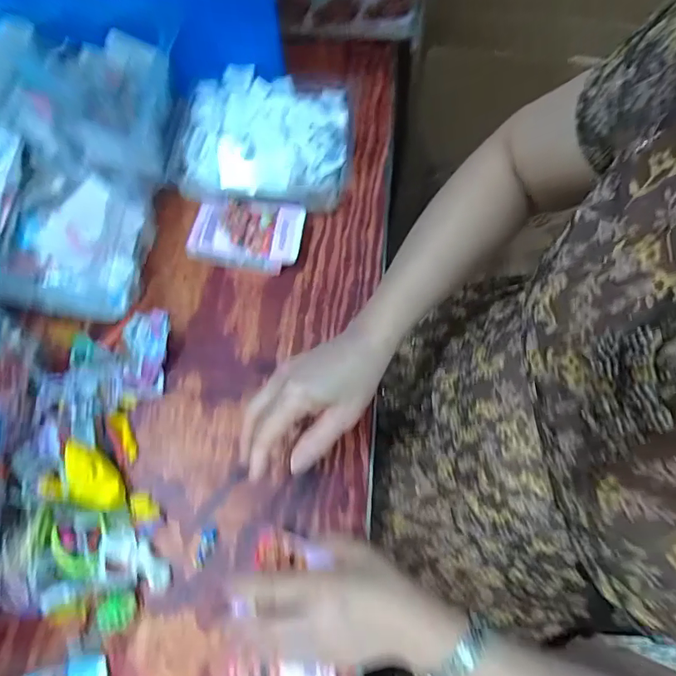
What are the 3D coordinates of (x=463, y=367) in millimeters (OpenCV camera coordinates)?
(126, 30, 475)

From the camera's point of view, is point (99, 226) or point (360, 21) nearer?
point (99, 226)

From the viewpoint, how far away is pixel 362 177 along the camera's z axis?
0.58 m

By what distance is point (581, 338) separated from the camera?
0.25 metres

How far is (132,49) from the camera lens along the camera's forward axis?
1.824 ft

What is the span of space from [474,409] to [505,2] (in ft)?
2.39

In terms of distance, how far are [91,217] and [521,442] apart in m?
0.46

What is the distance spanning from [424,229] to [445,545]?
11.59 inches

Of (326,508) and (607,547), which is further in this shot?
(326,508)

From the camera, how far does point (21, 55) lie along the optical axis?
50.6 centimetres

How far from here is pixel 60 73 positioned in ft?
1.71

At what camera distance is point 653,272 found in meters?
0.22

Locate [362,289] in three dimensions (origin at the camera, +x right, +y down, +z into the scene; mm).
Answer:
(28, -54, 533)

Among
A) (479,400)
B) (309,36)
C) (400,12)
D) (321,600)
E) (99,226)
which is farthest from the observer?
(309,36)

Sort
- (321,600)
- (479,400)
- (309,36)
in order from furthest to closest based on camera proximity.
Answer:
(309,36)
(479,400)
(321,600)

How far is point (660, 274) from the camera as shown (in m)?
0.22

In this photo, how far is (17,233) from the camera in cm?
46.3

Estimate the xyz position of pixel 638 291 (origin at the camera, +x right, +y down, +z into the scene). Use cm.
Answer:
(14.4, -2.2, 22.8)

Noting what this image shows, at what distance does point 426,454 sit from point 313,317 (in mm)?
189

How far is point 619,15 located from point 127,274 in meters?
1.08

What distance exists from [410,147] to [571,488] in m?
0.67

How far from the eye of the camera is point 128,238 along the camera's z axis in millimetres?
493

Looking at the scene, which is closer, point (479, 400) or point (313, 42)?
point (479, 400)
